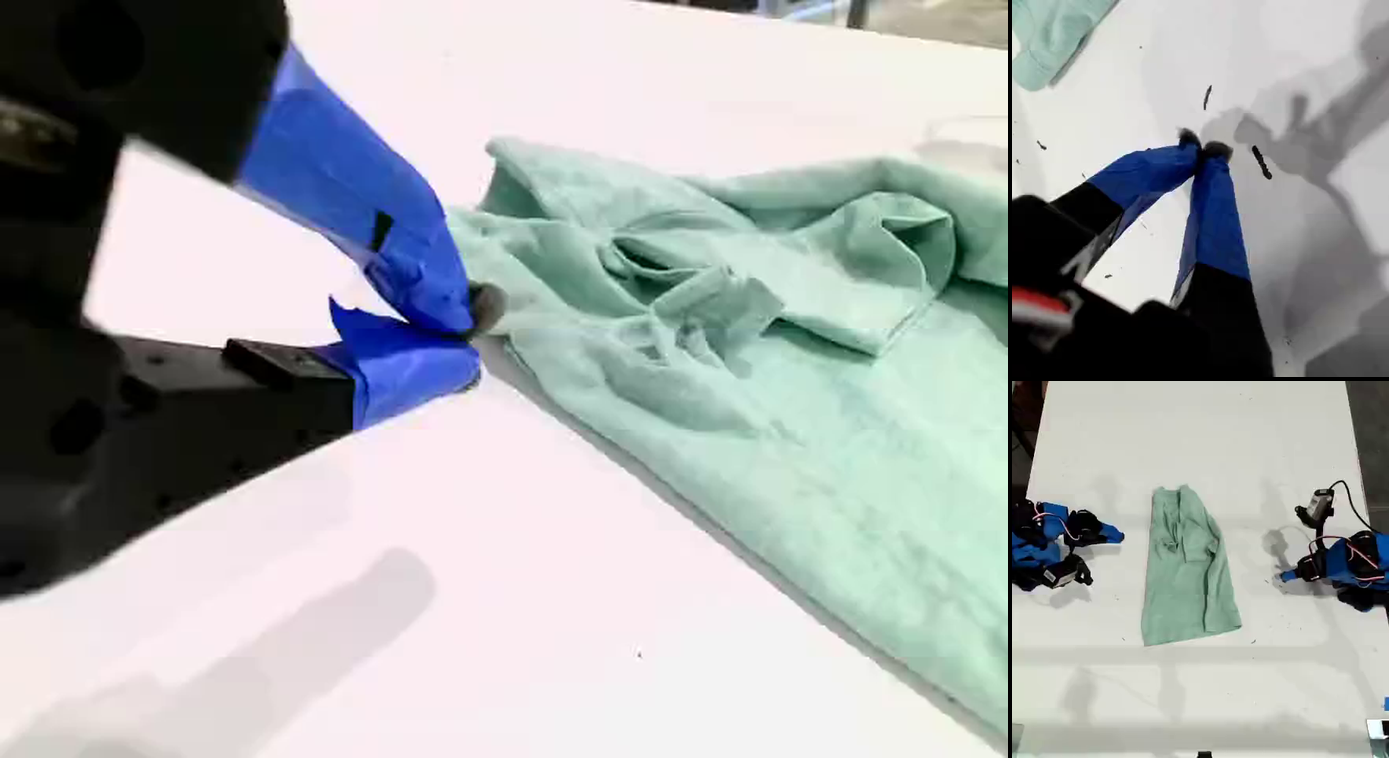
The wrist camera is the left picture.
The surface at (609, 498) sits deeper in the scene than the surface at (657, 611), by 2.4cm.
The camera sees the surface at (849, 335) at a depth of 19.3cm.
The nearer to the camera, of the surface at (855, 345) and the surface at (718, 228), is the surface at (855, 345).
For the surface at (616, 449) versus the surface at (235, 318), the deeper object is the surface at (235, 318).
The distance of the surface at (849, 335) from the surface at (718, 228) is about 6.2cm.
